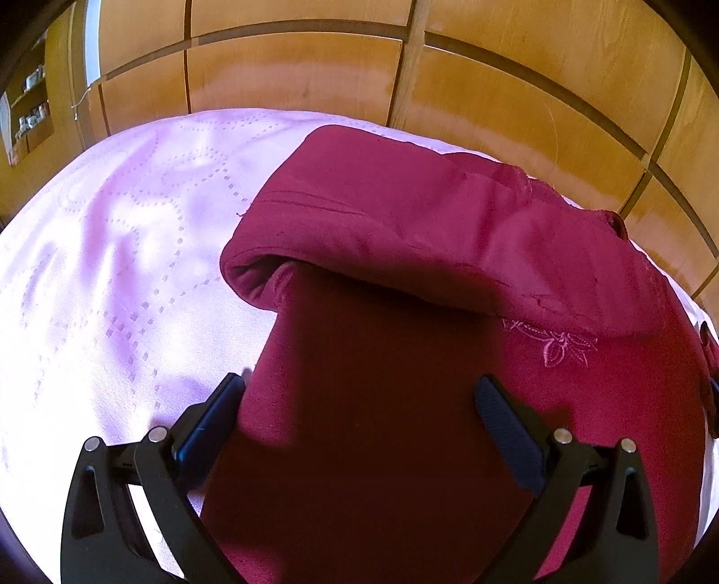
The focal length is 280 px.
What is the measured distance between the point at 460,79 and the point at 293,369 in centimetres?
38.9

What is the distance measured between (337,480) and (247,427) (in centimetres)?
3.6

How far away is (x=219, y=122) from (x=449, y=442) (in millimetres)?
378

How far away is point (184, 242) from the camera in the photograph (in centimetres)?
15.0

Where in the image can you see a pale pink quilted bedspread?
(112, 251)

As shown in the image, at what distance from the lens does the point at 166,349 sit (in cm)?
10.9

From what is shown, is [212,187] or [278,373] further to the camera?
[212,187]

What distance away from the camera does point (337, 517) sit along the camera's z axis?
68mm

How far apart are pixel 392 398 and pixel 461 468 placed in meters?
0.040

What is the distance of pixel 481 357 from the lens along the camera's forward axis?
11.8cm

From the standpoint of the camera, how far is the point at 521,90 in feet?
0.776

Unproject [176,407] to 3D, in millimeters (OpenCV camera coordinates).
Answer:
(-80, 48, 95)

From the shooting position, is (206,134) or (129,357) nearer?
(129,357)

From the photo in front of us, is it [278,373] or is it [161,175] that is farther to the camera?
[161,175]

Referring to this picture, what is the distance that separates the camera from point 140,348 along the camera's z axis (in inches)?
4.15

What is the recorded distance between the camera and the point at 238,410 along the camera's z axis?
0.296 feet

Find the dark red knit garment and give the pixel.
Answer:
(404, 233)

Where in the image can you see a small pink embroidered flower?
(559, 347)

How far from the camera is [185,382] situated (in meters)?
0.102

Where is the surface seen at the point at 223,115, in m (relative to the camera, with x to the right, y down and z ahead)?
(-0.180, -0.242, 0.271)
